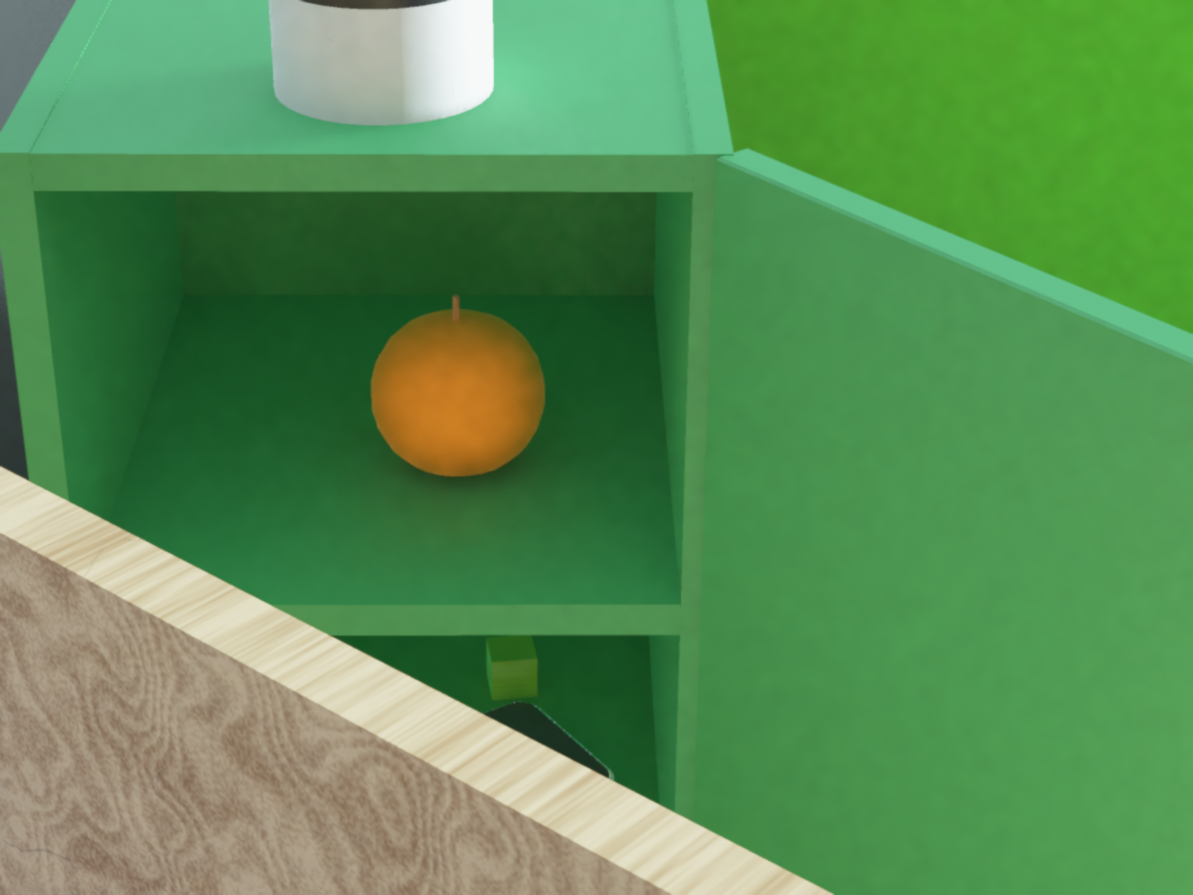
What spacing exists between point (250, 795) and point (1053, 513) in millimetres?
275

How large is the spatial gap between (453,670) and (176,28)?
1.208 ft

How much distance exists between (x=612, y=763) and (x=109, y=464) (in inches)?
11.08

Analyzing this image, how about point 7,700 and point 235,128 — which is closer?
point 7,700

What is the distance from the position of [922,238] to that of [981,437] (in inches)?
2.46

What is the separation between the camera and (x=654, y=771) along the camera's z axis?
1051mm

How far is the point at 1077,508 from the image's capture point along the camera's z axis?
0.69 metres

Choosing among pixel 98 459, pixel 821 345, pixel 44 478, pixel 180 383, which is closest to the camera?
pixel 821 345

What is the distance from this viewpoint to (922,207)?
1.65 meters

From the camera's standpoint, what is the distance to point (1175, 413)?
0.65m

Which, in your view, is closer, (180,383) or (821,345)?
(821,345)

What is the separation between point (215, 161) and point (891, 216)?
219 millimetres

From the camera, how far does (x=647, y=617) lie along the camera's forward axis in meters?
0.85

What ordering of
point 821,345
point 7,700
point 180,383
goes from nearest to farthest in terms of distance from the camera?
point 7,700 < point 821,345 < point 180,383

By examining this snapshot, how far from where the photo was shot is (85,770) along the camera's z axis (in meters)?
0.58

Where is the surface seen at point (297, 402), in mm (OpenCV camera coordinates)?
(-125, -19, 986)

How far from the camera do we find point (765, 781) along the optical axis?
33.48 inches

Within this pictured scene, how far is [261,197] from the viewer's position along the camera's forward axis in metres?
1.06

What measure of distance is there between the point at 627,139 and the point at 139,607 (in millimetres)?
302

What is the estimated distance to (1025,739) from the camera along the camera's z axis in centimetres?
73.6

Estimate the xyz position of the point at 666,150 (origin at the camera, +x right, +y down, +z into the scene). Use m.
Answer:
(0.023, -0.097, 0.771)

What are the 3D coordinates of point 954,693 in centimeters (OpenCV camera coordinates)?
(11.5, 7.9, 75.5)
